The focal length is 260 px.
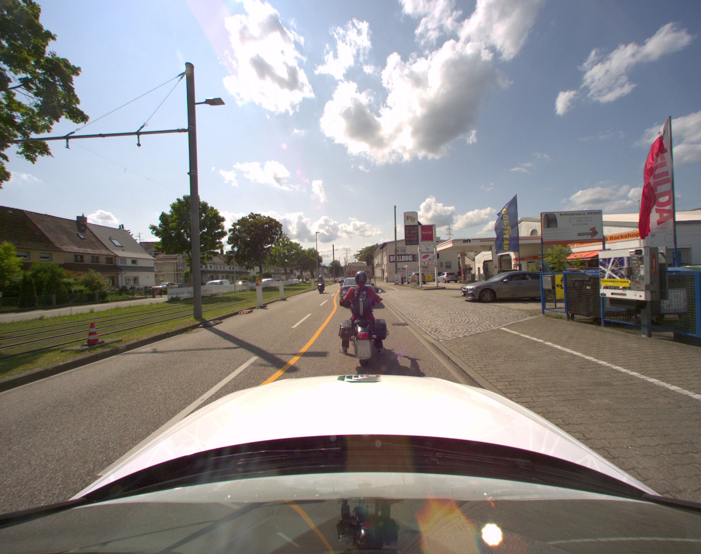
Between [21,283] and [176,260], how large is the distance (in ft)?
82.7

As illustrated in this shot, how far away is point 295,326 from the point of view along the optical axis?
8.14 m

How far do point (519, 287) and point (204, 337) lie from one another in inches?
499

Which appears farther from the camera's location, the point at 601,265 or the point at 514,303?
the point at 514,303

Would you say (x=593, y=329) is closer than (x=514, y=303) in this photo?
Yes

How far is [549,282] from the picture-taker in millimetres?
7761

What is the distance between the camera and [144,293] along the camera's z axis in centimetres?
3515

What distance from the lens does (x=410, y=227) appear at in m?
25.6

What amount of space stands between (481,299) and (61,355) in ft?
45.5

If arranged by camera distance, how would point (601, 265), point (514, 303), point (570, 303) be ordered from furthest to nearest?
point (514, 303)
point (570, 303)
point (601, 265)

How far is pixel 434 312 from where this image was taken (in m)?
10.1

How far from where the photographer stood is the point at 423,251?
25.6 metres

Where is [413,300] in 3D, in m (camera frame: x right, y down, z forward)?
(3.25, 1.39, 14.80)

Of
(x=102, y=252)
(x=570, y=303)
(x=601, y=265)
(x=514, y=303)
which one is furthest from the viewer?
(x=102, y=252)

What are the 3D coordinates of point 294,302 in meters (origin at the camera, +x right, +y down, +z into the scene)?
(-3.93, 1.68, 16.84)

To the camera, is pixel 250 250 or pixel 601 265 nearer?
pixel 601 265

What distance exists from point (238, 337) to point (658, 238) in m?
30.1

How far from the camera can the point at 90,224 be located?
3743 centimetres

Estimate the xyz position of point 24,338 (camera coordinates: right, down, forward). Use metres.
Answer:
(-10.46, 1.97, 8.29)

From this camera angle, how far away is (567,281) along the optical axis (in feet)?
23.7

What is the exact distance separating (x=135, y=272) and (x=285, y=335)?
44862 millimetres

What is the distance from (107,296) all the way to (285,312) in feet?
77.8

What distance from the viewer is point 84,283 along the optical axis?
23.6 m
